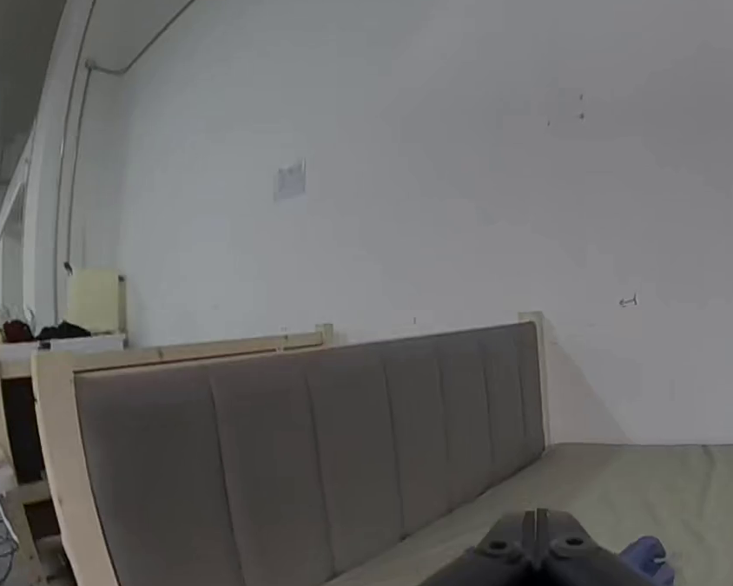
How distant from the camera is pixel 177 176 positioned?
2.983 metres

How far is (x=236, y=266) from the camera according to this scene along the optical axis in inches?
96.41

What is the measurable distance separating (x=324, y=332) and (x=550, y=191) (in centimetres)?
97.9

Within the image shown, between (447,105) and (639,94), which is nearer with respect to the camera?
(639,94)

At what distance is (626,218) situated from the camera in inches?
45.89

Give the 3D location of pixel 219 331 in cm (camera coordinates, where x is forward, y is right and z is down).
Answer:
(258.1, -78.3, 19.0)

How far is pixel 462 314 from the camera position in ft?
5.022

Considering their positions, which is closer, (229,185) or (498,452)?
(498,452)

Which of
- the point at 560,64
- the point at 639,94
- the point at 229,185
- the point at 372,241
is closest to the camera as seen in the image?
the point at 639,94

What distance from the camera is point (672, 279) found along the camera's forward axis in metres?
1.078

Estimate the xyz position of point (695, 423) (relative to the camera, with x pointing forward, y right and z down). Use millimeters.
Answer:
(1026, 818, 341)

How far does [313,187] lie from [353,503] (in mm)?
1507

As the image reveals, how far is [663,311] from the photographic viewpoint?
1.095 metres

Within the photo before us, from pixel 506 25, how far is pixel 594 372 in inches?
44.84

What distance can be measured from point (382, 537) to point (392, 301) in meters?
1.031

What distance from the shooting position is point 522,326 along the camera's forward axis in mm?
1219

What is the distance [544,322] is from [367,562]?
86.9 cm

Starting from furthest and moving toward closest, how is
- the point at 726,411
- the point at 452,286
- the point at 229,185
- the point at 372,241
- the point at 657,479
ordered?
the point at 229,185
the point at 372,241
the point at 452,286
the point at 726,411
the point at 657,479

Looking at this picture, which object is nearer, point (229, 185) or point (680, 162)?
point (680, 162)

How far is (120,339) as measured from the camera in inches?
137.82

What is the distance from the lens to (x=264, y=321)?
2280 mm

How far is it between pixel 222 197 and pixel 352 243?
3.392ft

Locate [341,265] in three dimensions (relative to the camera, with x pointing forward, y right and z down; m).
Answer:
(1.911, -0.097, -0.105)
